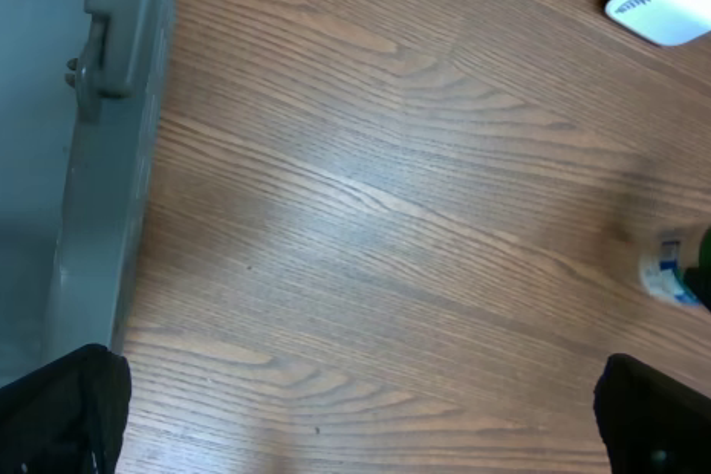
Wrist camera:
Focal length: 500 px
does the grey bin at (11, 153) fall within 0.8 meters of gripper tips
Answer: yes
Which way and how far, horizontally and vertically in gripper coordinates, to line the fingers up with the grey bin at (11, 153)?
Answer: left: 0.254 meters, down: 0.055 meters
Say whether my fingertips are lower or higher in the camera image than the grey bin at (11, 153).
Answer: lower
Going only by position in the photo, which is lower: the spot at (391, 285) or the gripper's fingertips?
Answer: the gripper's fingertips
